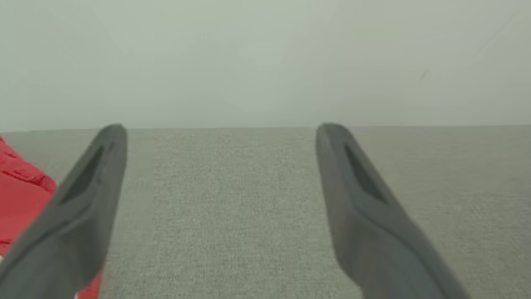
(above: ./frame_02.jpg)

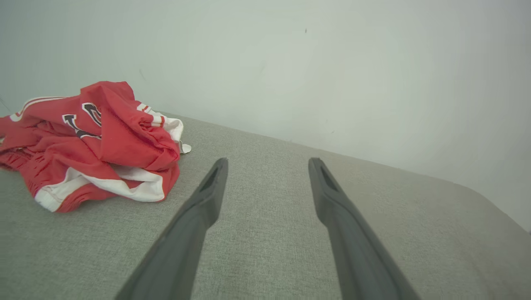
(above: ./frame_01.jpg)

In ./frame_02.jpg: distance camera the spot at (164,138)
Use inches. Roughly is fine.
18 inches
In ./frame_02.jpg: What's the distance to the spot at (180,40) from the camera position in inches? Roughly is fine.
23 inches
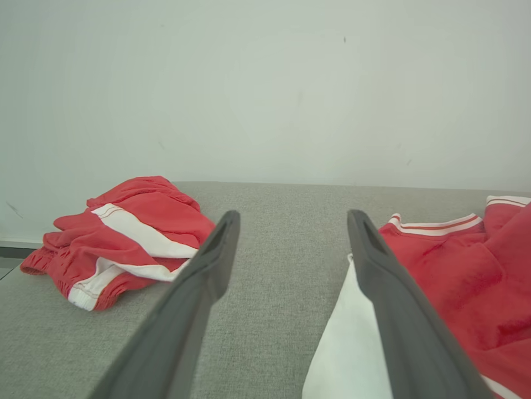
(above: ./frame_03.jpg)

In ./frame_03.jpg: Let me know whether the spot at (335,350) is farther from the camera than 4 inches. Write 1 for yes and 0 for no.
1
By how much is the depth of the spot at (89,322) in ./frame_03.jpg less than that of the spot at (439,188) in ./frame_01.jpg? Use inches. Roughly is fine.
10 inches
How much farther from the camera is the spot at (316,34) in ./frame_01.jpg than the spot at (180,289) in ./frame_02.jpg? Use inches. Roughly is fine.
9 inches
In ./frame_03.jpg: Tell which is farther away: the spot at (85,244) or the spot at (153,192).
the spot at (153,192)
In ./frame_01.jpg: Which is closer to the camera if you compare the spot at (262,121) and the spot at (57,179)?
the spot at (57,179)
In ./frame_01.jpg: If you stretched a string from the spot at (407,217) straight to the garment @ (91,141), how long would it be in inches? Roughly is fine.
18 inches
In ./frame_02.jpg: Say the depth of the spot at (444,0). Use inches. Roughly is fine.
24 inches
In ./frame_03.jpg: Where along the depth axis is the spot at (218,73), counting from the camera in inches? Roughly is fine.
22 inches
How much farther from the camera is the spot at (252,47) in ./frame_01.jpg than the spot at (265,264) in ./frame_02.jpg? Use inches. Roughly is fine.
9 inches
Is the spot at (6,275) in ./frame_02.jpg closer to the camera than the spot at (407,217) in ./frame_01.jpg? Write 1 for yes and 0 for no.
1
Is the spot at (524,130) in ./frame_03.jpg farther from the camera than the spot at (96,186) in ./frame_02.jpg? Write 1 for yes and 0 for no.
1
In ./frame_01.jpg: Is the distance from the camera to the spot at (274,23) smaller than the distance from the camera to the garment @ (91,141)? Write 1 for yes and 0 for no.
0
